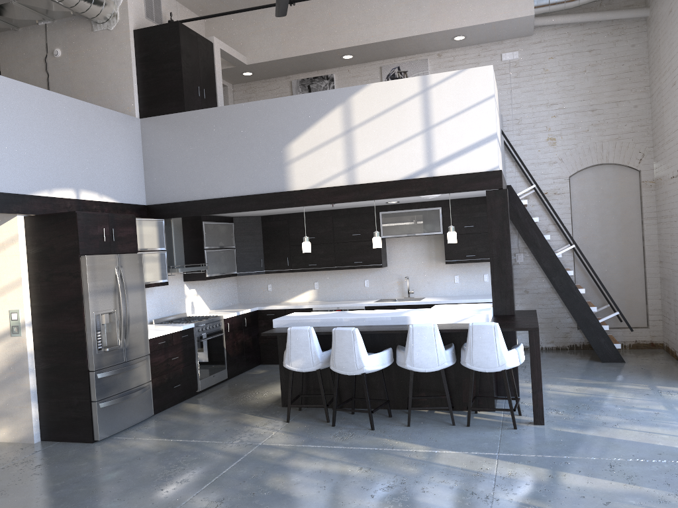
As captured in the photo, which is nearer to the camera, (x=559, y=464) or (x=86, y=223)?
(x=559, y=464)

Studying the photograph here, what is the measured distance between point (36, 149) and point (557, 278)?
6297mm

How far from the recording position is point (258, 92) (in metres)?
9.90

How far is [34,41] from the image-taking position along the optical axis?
7872mm

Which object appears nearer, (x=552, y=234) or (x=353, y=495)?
(x=353, y=495)

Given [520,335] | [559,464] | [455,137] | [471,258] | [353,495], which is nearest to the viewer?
[353,495]

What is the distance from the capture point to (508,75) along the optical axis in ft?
28.5

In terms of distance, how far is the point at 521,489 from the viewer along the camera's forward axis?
153 inches

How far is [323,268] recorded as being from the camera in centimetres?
890

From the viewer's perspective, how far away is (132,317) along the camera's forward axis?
19.8 feet

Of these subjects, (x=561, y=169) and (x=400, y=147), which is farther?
(x=561, y=169)

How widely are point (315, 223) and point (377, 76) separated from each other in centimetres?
257

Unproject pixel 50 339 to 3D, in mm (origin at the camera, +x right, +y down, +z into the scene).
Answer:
(-2759, 734, 5617)

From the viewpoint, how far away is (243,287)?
9.69 metres

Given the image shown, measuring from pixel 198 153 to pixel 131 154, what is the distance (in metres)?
0.84

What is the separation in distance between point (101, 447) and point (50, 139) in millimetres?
3121

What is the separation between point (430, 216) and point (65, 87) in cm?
523

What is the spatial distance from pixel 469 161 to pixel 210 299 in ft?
14.9

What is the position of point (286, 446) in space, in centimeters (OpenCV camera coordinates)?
(-46, 159, 508)

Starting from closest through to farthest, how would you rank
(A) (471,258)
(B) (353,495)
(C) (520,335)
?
(B) (353,495)
(A) (471,258)
(C) (520,335)

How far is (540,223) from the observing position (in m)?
8.62

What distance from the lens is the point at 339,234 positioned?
8.80 meters

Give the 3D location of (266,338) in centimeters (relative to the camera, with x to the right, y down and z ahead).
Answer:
(-110, 114, 888)
